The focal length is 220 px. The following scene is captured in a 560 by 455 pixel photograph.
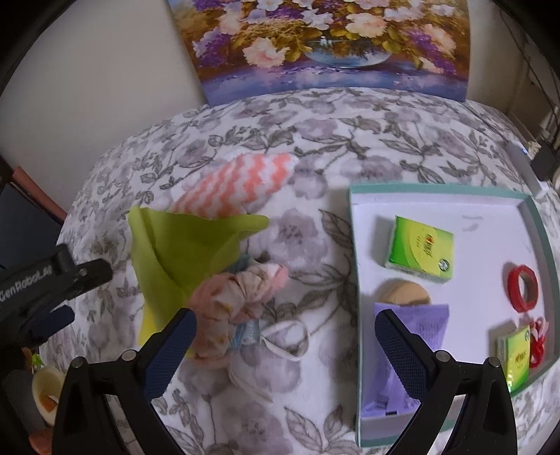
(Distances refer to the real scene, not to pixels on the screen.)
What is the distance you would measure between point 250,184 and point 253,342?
134 millimetres

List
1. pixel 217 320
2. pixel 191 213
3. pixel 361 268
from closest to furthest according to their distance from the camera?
pixel 217 320 → pixel 191 213 → pixel 361 268

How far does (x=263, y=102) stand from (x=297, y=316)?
0.38 metres

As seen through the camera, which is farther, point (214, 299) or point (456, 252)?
point (456, 252)

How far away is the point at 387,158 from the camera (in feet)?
0.76

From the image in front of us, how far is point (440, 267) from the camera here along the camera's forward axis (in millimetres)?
145

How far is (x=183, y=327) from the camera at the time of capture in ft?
0.29

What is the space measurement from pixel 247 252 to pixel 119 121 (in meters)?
0.63

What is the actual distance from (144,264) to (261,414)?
0.16 metres

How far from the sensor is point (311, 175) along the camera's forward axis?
242mm

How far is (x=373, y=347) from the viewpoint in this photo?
15.4cm

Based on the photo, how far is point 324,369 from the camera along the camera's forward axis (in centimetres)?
15.7

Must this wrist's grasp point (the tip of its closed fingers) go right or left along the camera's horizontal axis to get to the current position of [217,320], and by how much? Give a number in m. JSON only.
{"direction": "left", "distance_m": 0.043}

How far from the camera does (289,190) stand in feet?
0.78

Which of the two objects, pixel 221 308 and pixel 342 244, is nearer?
pixel 221 308

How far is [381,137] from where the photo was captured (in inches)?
9.82

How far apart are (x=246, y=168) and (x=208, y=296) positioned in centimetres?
9.7

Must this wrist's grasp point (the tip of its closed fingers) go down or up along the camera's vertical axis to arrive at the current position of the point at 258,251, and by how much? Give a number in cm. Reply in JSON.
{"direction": "up", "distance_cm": 3.1}

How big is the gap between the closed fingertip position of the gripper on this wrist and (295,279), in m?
0.07

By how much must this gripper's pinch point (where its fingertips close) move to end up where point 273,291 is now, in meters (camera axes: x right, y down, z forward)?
(-0.009, -0.004, 0.026)

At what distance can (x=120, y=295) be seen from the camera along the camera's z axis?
0.752 ft

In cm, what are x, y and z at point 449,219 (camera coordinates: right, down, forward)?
(18.0, -2.9, 18.1)

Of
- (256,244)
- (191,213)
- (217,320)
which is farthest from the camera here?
(256,244)

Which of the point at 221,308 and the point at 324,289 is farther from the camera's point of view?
the point at 324,289

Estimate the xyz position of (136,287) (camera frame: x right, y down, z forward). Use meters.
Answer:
(-0.191, 0.053, 0.228)

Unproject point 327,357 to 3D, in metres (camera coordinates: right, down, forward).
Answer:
(0.037, 0.093, 0.161)

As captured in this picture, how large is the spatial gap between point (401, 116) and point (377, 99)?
0.06 m
